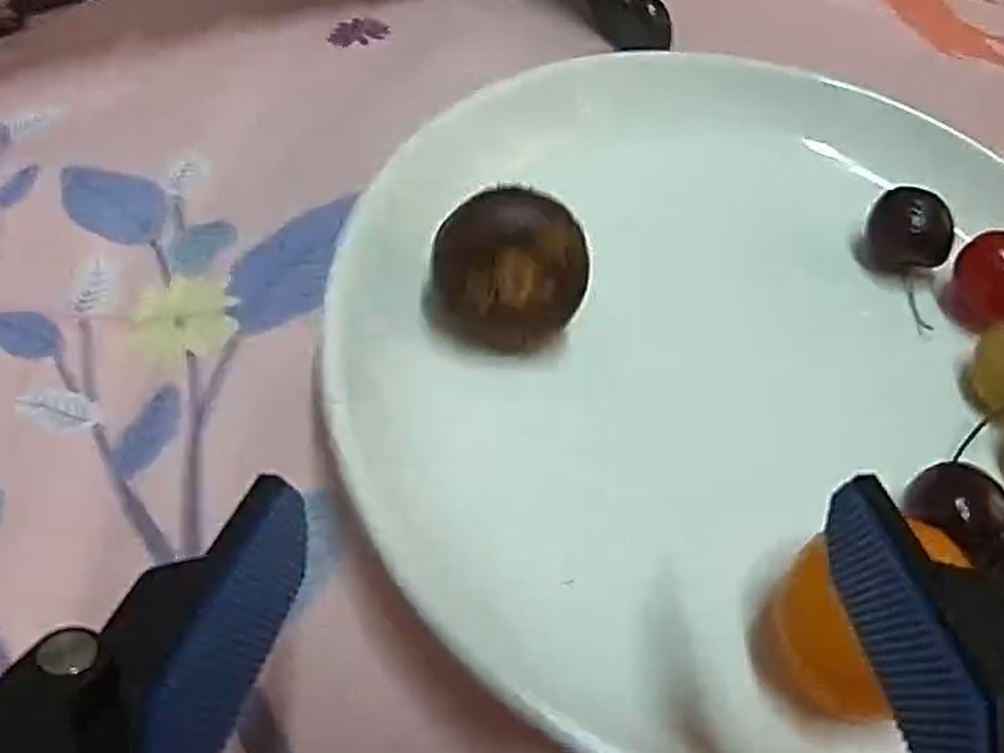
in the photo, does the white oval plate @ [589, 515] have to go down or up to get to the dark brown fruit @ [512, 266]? up
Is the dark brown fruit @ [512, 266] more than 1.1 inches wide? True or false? true
